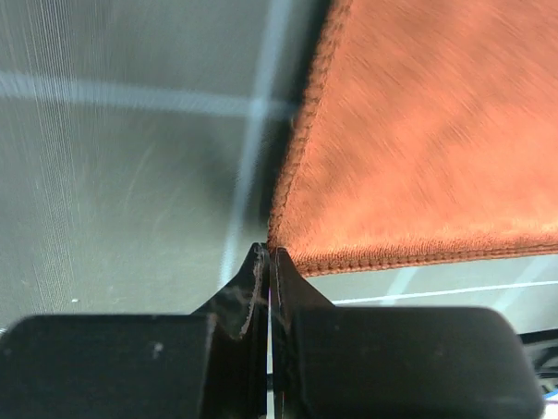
range to the point at (106, 15) ... 9.5 cm.
the point at (417, 372) z distance from camera ... 3.1 cm.
distance camera to the point at (301, 168) ... 13.6 cm.
